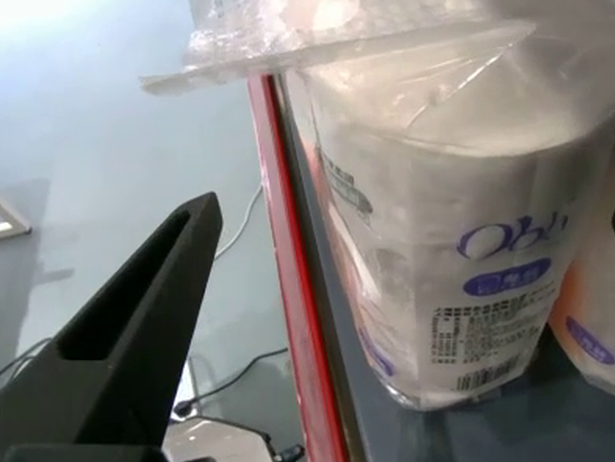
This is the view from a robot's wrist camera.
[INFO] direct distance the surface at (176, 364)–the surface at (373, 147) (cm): 5.8
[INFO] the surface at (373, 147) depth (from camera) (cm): 10.6
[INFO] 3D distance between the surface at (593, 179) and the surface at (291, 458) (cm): 92.6
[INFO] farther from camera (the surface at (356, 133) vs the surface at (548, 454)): surface at (548, 454)
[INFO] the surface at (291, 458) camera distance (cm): 93.3
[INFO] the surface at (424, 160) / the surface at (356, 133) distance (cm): 1.6
